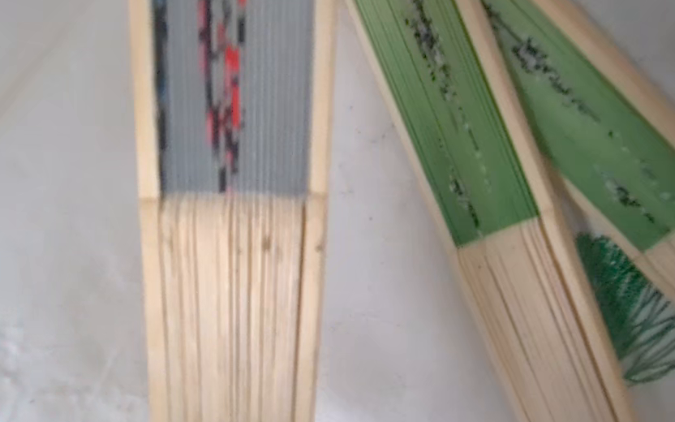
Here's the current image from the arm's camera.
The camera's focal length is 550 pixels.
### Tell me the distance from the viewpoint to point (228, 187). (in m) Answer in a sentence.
Point (228, 187) sits 0.06 m from the camera.

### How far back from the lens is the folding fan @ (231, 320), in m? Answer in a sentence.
The picture puts the folding fan @ (231, 320) at a depth of 0.07 m.

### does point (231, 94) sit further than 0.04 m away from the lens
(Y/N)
Y

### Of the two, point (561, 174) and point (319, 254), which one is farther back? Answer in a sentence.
Measured from the camera, the farther of point (561, 174) and point (319, 254) is point (561, 174).

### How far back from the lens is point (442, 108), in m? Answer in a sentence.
Point (442, 108) is at a depth of 0.16 m.

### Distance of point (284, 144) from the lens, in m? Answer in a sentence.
Looking through the camera, point (284, 144) is about 0.07 m away.

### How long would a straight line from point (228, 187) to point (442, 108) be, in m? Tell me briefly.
Straight-line distance, point (228, 187) to point (442, 108): 0.11 m.

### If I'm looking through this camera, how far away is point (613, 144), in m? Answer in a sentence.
The estimated depth of point (613, 144) from the camera is 0.16 m.

